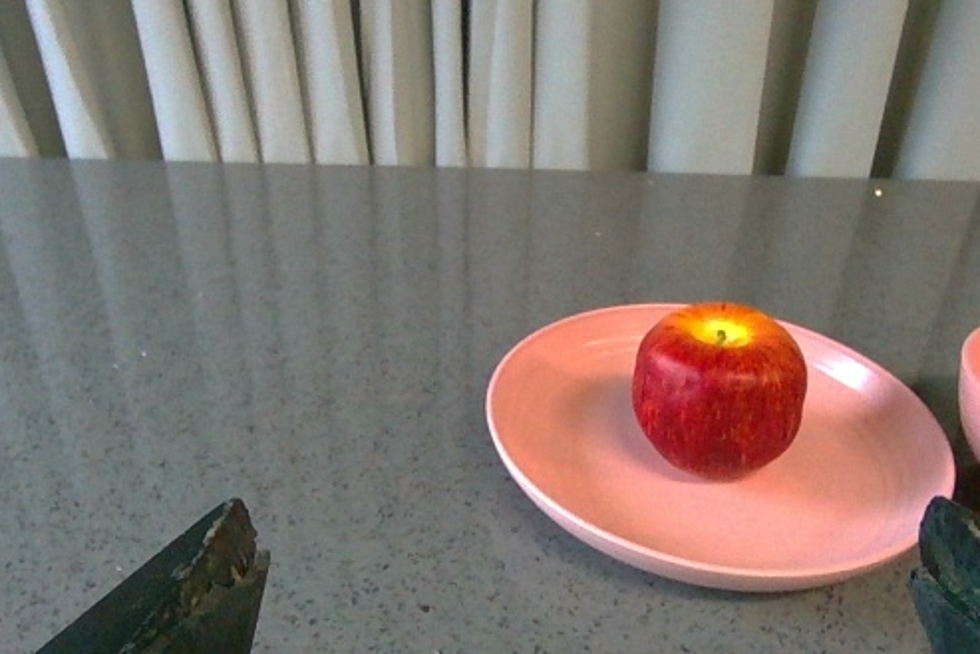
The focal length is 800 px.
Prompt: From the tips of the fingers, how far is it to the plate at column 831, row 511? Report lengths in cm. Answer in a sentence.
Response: Measured at the fingertips, my distance to the plate at column 831, row 511 is 25.5 cm.

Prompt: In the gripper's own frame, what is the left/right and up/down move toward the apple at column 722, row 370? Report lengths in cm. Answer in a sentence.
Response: Move the gripper 7.5 cm to the right and 9.1 cm down.

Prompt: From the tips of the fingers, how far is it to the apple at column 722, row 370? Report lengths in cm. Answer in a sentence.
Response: Measured at the fingertips, my distance to the apple at column 722, row 370 is 21.4 cm.

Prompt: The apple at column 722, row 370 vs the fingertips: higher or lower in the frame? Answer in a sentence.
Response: The apple at column 722, row 370 is higher in the frame.

